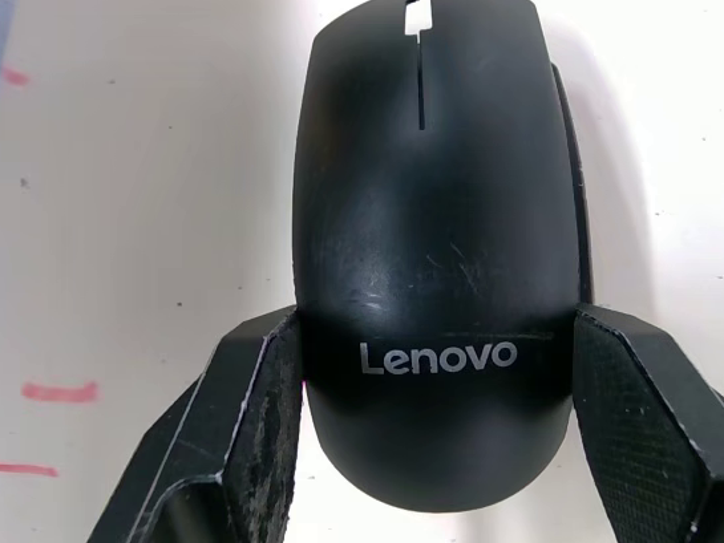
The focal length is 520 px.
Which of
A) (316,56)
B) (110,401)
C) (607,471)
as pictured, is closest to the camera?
(607,471)

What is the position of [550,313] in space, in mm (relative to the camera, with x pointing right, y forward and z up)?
(32, 87, -7)

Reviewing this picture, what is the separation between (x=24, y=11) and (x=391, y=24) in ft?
0.435

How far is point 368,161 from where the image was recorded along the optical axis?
0.306ft

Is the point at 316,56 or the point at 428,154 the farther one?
the point at 316,56

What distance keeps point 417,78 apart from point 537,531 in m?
0.105

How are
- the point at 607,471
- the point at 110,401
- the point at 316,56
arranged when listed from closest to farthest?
the point at 607,471
the point at 316,56
the point at 110,401

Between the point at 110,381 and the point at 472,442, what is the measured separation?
0.102 meters

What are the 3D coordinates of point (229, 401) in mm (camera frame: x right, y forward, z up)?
(-16, 63, -16)

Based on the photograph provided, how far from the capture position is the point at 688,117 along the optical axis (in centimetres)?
13.4

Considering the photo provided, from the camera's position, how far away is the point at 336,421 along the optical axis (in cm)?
9.2

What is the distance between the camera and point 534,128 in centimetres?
9.6

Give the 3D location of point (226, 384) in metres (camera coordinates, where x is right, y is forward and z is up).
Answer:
(-0.017, 0.066, -0.014)

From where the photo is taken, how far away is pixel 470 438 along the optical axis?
8.5 centimetres

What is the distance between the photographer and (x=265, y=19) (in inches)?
6.09

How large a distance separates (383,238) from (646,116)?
93 millimetres

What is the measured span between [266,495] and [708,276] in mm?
119

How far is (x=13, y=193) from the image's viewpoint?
15.3 cm

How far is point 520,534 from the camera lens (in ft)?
0.388

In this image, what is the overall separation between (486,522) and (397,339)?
64mm

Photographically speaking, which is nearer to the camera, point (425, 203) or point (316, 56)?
point (425, 203)

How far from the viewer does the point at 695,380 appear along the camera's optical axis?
2.46 inches

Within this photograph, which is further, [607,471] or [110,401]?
[110,401]
